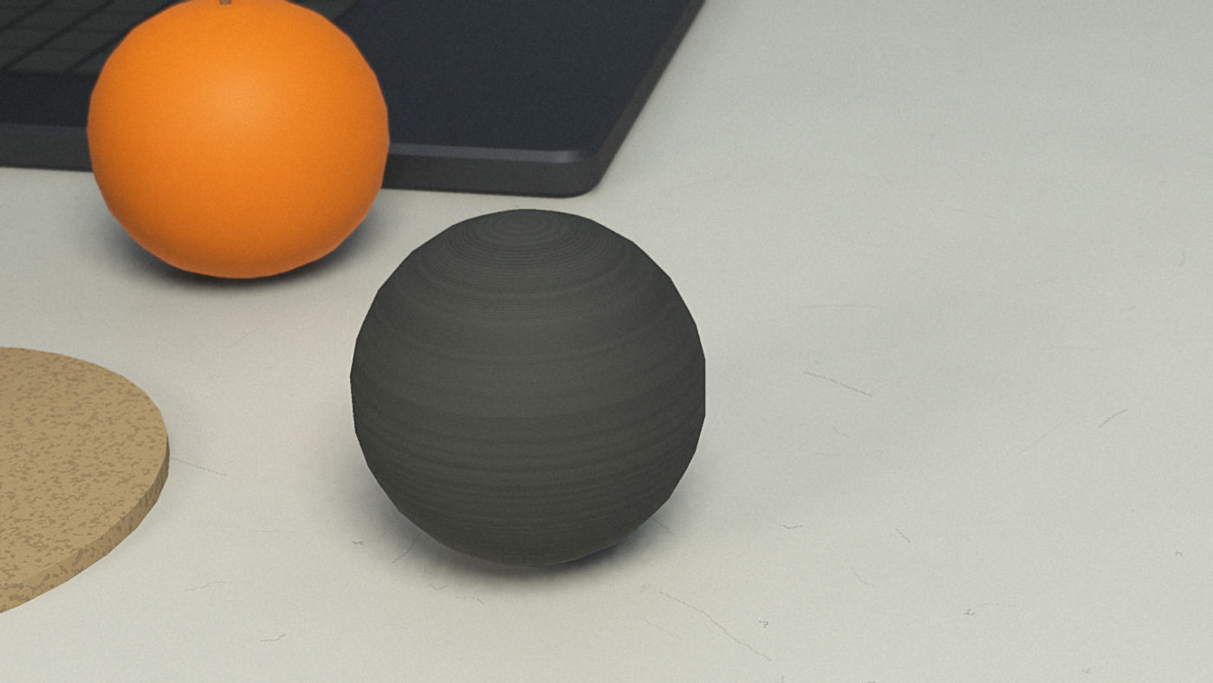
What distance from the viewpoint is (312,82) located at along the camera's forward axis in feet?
1.27

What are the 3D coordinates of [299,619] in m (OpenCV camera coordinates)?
(-0.048, 0.043, 0.296)

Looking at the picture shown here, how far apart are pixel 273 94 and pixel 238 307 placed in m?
0.05

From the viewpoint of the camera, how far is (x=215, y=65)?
383 millimetres

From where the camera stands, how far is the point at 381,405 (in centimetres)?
28.5

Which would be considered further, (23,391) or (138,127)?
(138,127)

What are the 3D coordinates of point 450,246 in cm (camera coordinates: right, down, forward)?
(-2.4, -1.4, 28.9)

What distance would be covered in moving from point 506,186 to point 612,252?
0.17 m

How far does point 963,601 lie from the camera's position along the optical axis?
0.30 m

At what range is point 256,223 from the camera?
389 millimetres

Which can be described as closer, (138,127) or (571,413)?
(571,413)

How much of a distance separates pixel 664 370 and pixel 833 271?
0.447 ft

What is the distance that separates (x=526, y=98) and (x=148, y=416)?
17.0 cm

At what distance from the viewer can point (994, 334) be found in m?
0.38

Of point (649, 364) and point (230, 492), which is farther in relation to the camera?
point (230, 492)

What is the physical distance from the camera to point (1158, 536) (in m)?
0.31

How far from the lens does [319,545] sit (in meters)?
0.32
